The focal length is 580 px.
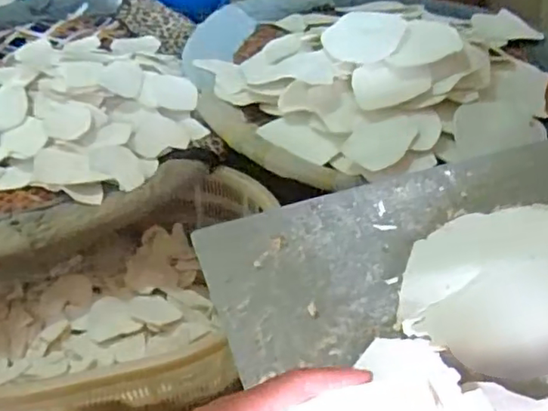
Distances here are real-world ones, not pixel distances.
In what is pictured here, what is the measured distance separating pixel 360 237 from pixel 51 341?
620 mm

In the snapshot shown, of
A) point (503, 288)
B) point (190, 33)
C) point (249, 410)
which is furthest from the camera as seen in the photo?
point (190, 33)

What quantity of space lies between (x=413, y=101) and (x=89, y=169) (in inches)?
22.45

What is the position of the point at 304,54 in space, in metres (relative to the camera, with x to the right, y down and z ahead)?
(0.062, -0.295, 1.154)

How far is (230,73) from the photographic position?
1248 millimetres

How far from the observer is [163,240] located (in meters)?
1.120

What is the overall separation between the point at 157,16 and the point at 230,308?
1238 mm

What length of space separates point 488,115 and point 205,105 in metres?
0.528

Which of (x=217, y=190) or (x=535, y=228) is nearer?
(x=535, y=228)

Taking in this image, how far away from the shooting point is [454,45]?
1.013 meters

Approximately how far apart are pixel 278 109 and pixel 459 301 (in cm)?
75.0

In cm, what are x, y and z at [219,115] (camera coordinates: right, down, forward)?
(-10.3, -17.3, 114.2)

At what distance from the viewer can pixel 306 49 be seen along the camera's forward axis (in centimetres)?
117.6

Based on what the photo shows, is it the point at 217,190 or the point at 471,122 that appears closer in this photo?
the point at 471,122

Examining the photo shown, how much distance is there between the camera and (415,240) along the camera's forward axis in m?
0.522

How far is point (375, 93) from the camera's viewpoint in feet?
3.398

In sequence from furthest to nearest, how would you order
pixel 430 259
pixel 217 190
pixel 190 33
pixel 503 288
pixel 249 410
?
pixel 190 33, pixel 217 190, pixel 430 259, pixel 503 288, pixel 249 410

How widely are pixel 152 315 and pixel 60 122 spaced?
399mm

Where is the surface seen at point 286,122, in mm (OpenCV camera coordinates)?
(24, -154, 1099)

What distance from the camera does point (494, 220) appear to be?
50.5 cm

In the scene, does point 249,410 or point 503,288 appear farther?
point 503,288

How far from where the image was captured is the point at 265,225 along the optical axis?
543mm

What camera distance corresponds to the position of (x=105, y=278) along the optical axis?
3.410 ft
